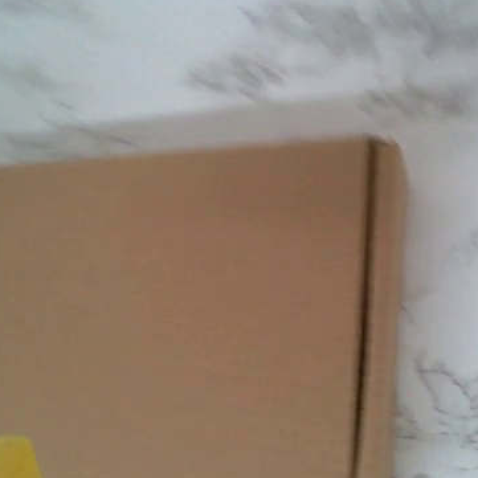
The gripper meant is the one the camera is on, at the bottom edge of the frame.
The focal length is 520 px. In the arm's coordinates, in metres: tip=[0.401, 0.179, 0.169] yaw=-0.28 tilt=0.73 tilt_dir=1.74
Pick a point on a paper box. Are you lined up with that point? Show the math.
Paper box: at (159, 326)
Where the gripper would land if lowered vertically: (419, 411)
Error right in the image ≈ -0.105 m
Error up in the image ≈ 0.037 m
Image right, in the arm's axes = (cos(yaw), sin(yaw)) = (cos(-0.28), sin(-0.28)) = (0.961, -0.276)
Image up, in the arm's axes = (-sin(yaw), cos(yaw)) = (0.276, 0.961)
Move = error right × image right + error up × image up = -0.105 × (0.961, -0.276) + 0.037 × (0.276, 0.961) = (-0.091, 0.065) m
Target = tip + move = (0.401, 0.179) + (-0.091, 0.065) = (0.310, 0.244) m
Distance to move = √((-0.091)² + 0.065²) = 0.112 m
Lined up (within 0.02 m)? 0.112 ≥ 0.02, so no
